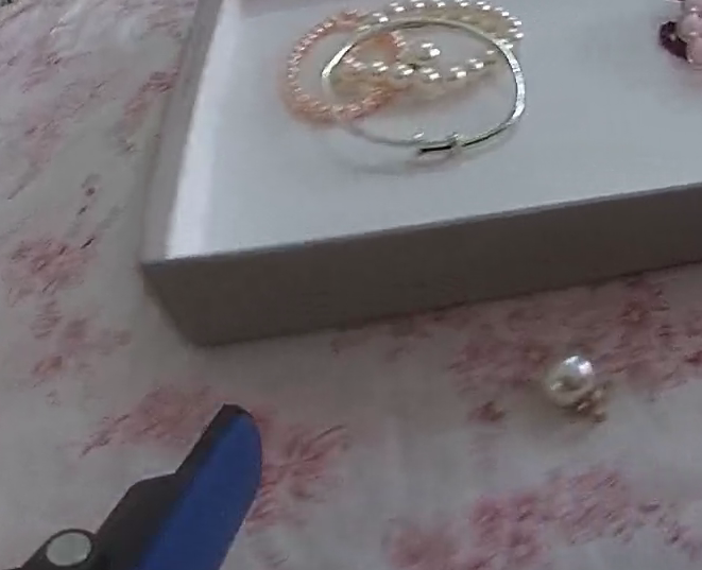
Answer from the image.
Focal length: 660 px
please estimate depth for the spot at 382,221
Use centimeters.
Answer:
~19.1 cm
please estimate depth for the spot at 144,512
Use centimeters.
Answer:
~8.7 cm
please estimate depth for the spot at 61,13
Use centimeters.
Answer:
~34.3 cm
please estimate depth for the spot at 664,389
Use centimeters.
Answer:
~14.3 cm
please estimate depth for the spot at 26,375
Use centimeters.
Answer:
~17.9 cm
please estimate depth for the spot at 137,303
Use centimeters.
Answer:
~18.9 cm
